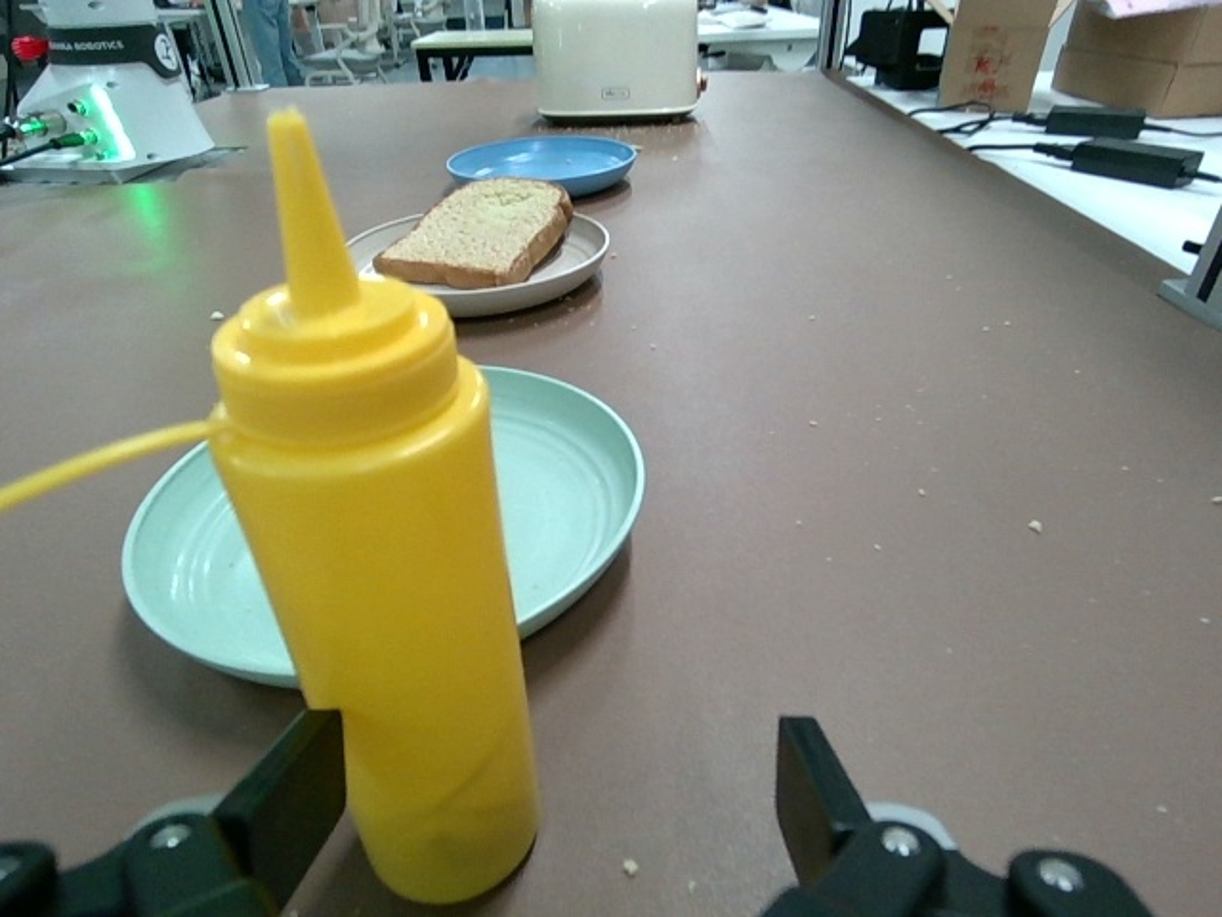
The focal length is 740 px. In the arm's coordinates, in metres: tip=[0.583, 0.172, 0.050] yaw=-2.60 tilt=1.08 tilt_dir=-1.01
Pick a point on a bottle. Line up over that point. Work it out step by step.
Bottle: at (350, 440)
Going straight down, the gripper lands at: (584, 859)
Error right in the picture: about -0.025 m
Error up in the picture: about -0.007 m (measured in the arm's xy plane; from this camera angle, the point appears above the landing spot)
Picture right, in the arm's axes = (cos(yaw), sin(yaw)) = (cos(-2.60), sin(-2.60)) = (-0.857, -0.516)
Picture up, in the arm's axes = (-sin(yaw), cos(yaw)) = (0.516, -0.857)
Move = error right * picture right + error up * picture up = -0.025 * (-0.857, -0.516) + (-0.007) * (0.516, -0.857) = (0.018, 0.019) m
Target = tip + move = (0.583, 0.172) + (0.018, 0.019) = (0.601, 0.191) m
Distance to move = sqrt(0.018^2 + 0.019^2) = 0.026 m
Already lined up (within 0.02 m)? 0.026 >= 0.02, so no
